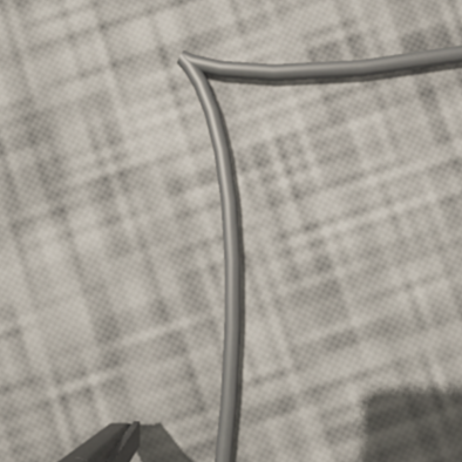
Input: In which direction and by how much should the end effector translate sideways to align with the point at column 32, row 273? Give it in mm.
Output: Left: 76 mm.
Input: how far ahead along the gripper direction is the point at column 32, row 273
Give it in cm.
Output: Around 1.1 cm.
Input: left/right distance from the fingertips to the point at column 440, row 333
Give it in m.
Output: Right: 0.038 m.
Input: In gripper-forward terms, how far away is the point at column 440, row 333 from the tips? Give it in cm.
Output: Around 0.6 cm.
